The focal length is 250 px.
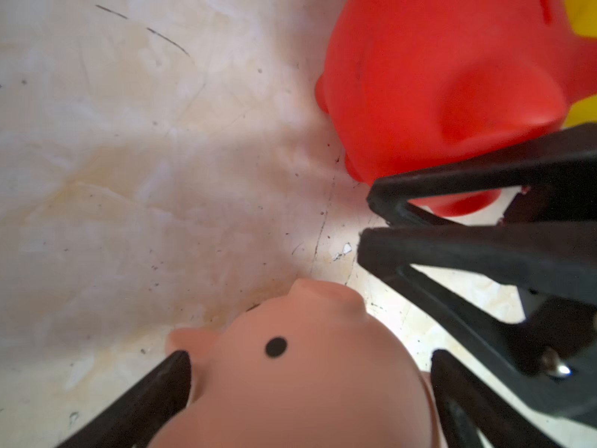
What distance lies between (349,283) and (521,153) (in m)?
0.114

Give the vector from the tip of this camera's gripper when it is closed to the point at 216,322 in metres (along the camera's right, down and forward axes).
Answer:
(-0.051, 0.004, 0.053)

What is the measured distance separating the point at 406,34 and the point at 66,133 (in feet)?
0.537

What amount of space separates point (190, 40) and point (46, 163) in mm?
96

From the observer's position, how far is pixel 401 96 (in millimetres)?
96

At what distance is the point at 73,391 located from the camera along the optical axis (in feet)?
0.427

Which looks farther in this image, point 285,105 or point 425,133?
point 285,105

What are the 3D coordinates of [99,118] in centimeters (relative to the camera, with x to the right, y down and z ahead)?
(-10.4, -5.2, 13.6)

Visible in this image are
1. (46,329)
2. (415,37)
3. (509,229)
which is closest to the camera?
(509,229)

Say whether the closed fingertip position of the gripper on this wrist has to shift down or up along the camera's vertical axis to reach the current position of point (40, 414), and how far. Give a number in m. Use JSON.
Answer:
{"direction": "down", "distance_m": 0.036}

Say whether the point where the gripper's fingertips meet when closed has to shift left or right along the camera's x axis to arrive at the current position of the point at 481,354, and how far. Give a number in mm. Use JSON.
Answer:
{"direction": "right", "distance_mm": 56}

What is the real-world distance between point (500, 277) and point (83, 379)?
0.184 m

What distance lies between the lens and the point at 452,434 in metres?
0.080

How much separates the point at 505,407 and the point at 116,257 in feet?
0.553

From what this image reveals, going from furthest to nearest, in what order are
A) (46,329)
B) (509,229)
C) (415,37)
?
(46,329), (415,37), (509,229)

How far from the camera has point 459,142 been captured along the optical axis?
0.089 meters

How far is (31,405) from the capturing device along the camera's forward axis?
4.96 inches

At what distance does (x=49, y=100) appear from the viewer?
130mm

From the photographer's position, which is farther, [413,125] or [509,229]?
[413,125]

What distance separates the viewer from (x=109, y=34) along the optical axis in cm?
13.7

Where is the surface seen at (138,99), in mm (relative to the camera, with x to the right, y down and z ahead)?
(-87, -64, 140)

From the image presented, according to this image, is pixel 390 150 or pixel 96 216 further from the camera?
pixel 96 216

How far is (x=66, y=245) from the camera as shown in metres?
0.131

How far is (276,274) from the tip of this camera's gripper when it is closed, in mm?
68

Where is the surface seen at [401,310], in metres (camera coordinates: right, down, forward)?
(0.075, 0.058, 0.180)

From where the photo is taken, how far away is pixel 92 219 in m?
0.134

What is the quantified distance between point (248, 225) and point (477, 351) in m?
0.121
